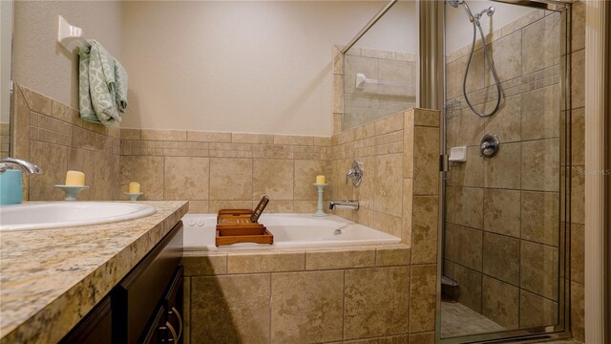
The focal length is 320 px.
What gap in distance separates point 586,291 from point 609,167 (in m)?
0.62

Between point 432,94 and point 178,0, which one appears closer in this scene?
point 432,94

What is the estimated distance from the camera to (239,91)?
2.40 meters

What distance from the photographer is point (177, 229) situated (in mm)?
1011

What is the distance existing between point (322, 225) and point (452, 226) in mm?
795

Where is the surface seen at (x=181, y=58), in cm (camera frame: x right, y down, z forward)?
(-91, -83, 231)

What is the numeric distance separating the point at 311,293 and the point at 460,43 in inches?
64.3

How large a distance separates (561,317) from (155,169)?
2.63 m

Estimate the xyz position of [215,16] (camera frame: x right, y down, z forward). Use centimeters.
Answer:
(-67, -116, 236)

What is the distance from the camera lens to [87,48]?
1.66m

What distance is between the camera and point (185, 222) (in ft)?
6.70

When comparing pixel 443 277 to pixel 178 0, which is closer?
pixel 443 277

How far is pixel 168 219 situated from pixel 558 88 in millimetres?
2022

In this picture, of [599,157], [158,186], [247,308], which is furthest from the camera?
[158,186]

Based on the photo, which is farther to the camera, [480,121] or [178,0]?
[178,0]

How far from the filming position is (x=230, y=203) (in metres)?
2.36

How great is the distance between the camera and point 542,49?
1.72 m

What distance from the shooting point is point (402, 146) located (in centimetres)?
154

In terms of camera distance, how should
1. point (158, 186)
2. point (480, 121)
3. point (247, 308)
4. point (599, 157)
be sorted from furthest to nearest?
point (158, 186), point (480, 121), point (599, 157), point (247, 308)

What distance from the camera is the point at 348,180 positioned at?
2172 millimetres

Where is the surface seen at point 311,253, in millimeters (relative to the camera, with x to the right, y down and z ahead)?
(27, 355, 1373)

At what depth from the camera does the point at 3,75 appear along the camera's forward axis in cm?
105

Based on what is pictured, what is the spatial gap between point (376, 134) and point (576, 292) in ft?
4.30
